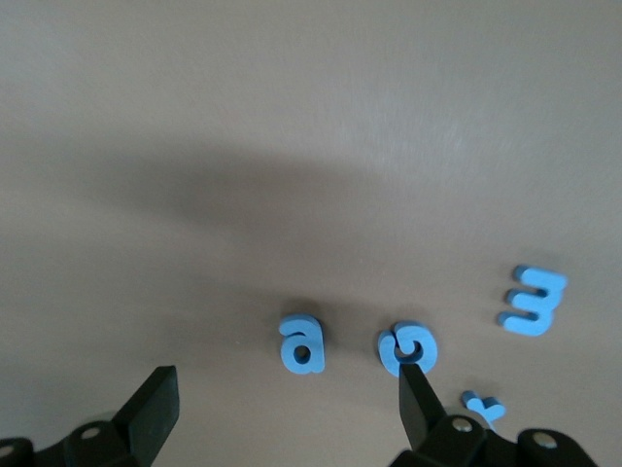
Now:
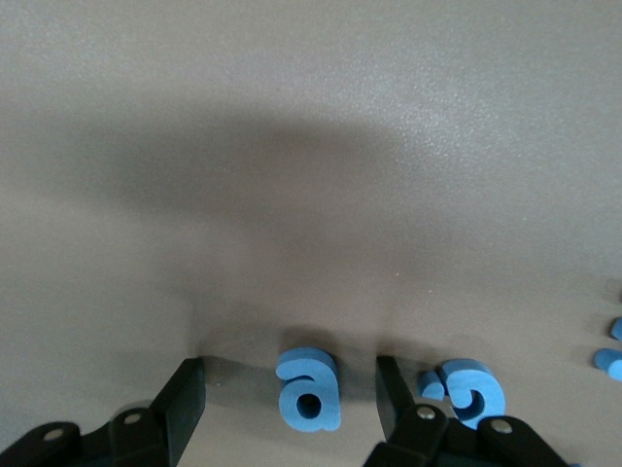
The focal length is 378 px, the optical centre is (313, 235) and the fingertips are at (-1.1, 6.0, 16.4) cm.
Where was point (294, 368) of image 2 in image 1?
[291, 327]
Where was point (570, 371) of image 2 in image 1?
[481, 327]
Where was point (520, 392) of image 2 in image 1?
[447, 342]
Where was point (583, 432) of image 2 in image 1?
[494, 372]
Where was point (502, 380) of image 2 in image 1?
[434, 334]
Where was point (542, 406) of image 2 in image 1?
[464, 353]
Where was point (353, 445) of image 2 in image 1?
[332, 383]
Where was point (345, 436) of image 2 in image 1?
[328, 377]
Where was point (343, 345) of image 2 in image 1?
[324, 311]
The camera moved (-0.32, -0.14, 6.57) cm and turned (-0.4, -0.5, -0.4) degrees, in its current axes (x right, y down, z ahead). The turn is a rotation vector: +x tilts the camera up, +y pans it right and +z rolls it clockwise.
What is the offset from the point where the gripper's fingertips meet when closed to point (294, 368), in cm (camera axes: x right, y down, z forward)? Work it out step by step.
Same point in image 1: (291, 327)
Lens distortion: small
Without the rotation = (291, 327) rotated by (0.4, 0.5, 0.4) degrees = (294, 324)
Parallax in y = 324 - 368 = -44 px
Pixels from centre = 324 - 235 = 89 px
Depth = (focal length * move down - pixels from centre * move ahead) / parallax = (378 * (-0.14) - 89 * 6.57) / (-44) = (-52.92 - 584.73) / (-44) = -637.65 / (-44) = 14.5 cm
Right of the camera = (x - centre x) * depth / focal length = (294 - 313) * 14.5 / 378 = -0.7 cm
Down from the camera = (y - centre y) * depth / focal length = (368 - 235) * 14.5 / 378 = 5.1 cm
Offset = (right, down, depth) - fingertips = (-0.7, 5.1, 14.5) - (-1.1, 6.0, 16.4) = (0.4, -0.9, -1.9) cm
Between the fingers? maybe
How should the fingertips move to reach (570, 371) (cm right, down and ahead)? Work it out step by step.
Same point in image 1: (481, 327)
Lens distortion: small
Without the rotation = (481, 327) rotated by (0.4, 0.5, 0.4) degrees = (484, 326)
Parallax in x = 484 - 570 = -86 px
Pixels from centre = 484 - 313 = 171 px
Depth = (focal length * move right - pixels from centre * move ahead) / parallax = (378 * (-0.32) - 171 * 6.57) / (-86) = (-120.96 - 1123.47) / (-86) = -1244.43 / (-86) = 14.5 cm
Right of the camera ≈ 10.0 cm
Down from the camera ≈ 5.3 cm
Offset = (right, down, depth) - fingertips = (10.0, 5.3, 14.5) - (-1.1, 6.0, 16.4) = (11.1, -0.7, -1.9) cm
Between the fingers? no
